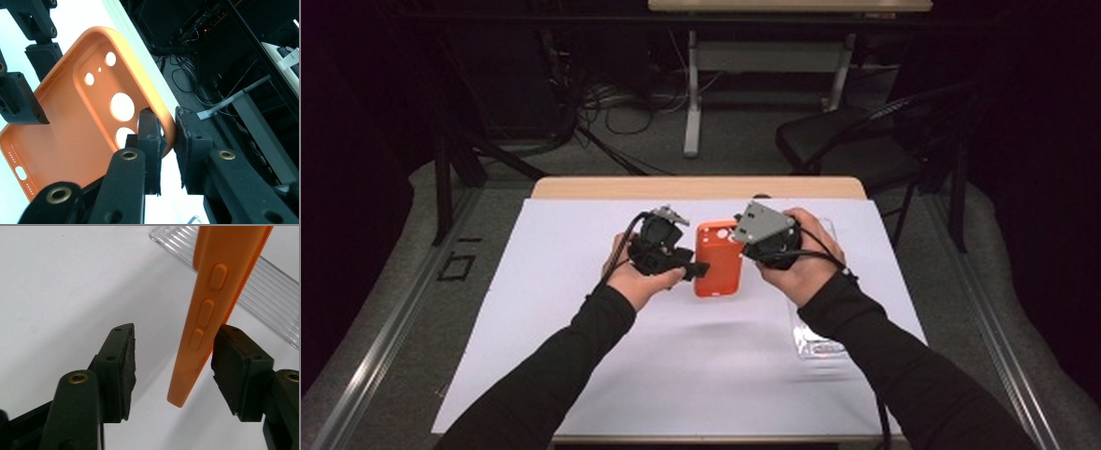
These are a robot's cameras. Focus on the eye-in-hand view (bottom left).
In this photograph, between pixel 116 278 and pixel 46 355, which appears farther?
pixel 116 278

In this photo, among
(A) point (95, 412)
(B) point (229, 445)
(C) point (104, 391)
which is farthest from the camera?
(B) point (229, 445)

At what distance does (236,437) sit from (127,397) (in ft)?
0.586

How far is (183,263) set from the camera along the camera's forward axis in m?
0.298

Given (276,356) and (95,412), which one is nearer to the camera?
(95,412)

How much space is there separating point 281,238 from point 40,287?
35.5 centimetres

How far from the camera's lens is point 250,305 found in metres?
0.283

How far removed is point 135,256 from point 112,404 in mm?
247

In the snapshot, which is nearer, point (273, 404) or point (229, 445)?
point (273, 404)

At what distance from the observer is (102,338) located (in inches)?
9.59

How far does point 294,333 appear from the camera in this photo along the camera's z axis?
10.74 inches

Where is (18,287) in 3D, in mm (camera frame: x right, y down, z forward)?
(-145, -56, 255)

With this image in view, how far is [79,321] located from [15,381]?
0.275ft

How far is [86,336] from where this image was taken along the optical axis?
24.2 cm

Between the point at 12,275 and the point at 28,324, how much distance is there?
0.215ft

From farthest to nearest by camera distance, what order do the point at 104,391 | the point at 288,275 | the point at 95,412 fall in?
the point at 288,275 > the point at 104,391 > the point at 95,412

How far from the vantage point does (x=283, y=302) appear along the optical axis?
11.45 inches

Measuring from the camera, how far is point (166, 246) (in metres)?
0.304

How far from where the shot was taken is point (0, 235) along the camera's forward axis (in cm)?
27.9

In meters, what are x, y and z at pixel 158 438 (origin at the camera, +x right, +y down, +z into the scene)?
(0.009, 0.095, 0.210)

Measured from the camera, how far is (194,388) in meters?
0.233

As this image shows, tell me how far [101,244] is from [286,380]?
28.2 centimetres

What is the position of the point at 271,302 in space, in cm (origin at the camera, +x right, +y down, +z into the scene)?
(16.1, -4.6, 28.9)
